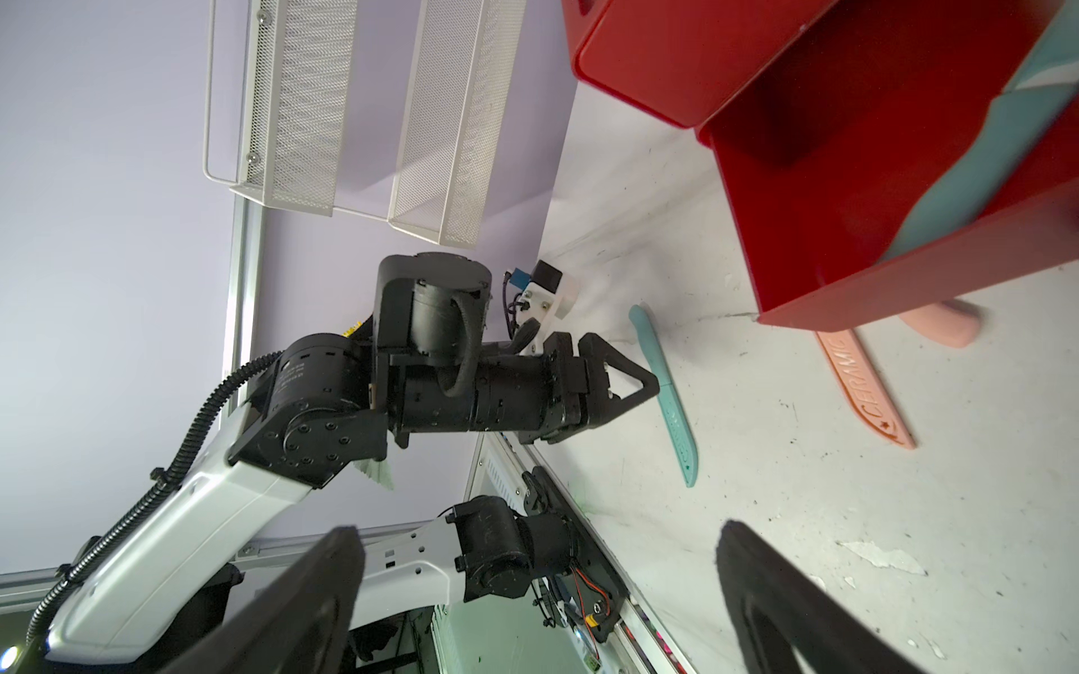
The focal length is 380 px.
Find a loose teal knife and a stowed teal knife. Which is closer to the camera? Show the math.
Loose teal knife: at (672, 402), depth: about 35.4 cm
Stowed teal knife: at (981, 158), depth: about 14.4 cm
Comparison: 14.4 < 35.4
Answer: stowed teal knife
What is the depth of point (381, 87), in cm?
49.6
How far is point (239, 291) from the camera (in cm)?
49.4
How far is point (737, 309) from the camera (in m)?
0.312
